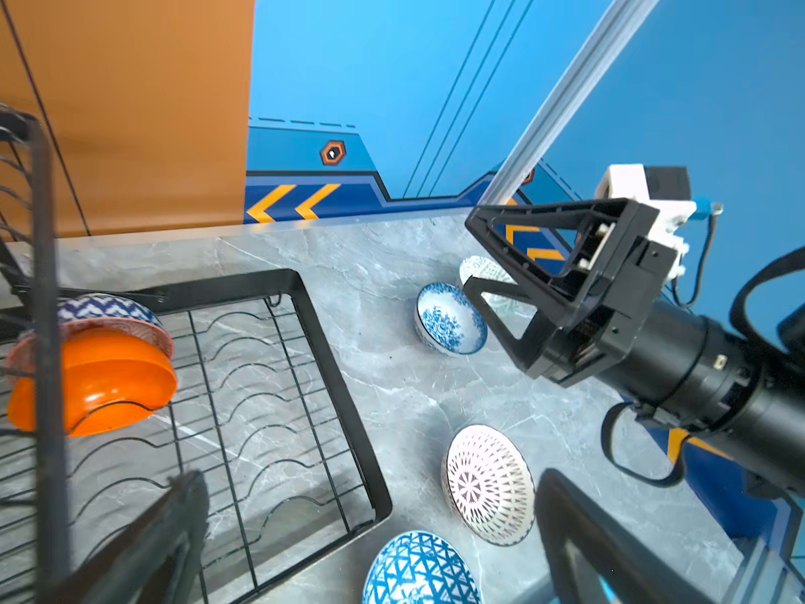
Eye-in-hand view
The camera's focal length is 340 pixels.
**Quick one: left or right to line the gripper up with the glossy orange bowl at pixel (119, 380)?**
left

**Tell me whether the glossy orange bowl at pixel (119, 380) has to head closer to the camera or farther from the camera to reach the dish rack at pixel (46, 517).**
closer

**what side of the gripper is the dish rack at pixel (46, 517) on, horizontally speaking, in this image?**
left

